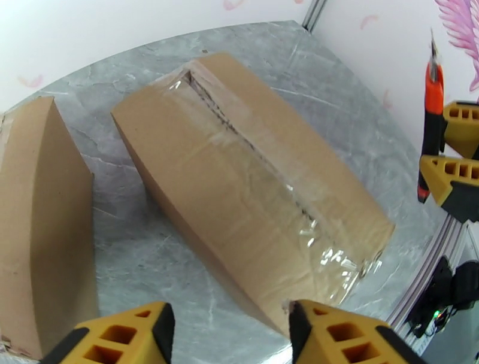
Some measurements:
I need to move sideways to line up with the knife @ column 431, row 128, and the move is 128 millimeters to the right.
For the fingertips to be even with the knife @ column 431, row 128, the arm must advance 66 millimeters.
